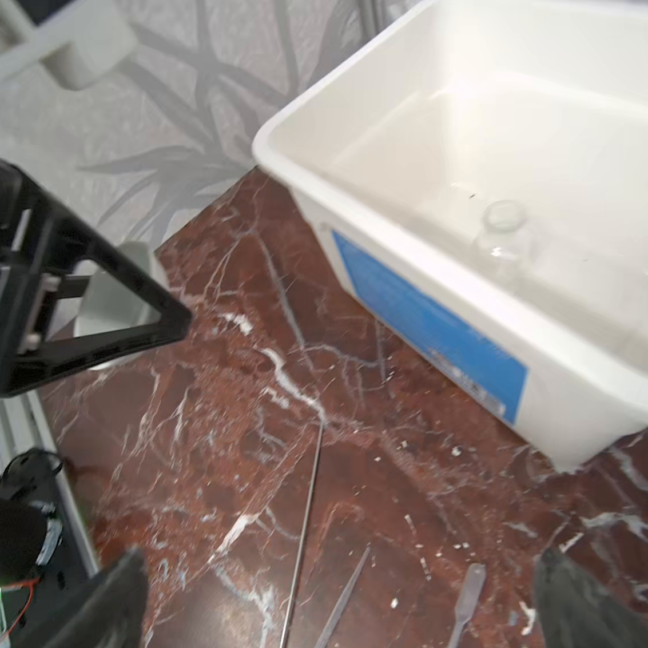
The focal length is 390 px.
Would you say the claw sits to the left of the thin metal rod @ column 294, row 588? No
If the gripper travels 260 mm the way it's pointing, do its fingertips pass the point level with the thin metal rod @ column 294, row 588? Yes
